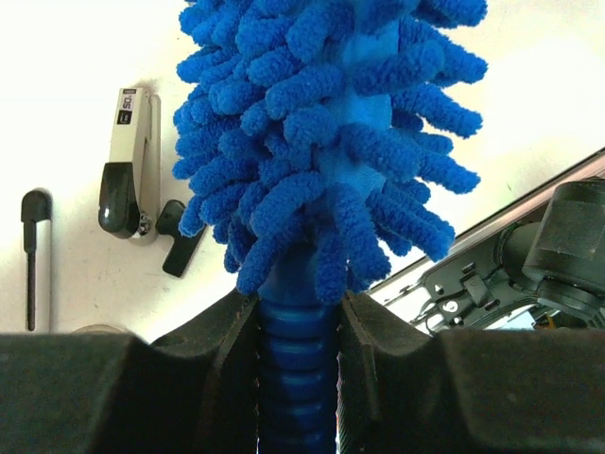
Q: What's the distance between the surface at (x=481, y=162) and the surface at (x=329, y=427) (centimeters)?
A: 33.4 cm
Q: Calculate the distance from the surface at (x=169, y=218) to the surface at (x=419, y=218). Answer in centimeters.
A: 31.1 cm
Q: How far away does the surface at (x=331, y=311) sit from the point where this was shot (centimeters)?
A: 10.5 cm
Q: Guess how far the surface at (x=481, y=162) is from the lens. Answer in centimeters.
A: 36.7 cm
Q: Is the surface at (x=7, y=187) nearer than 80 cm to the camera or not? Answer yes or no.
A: yes
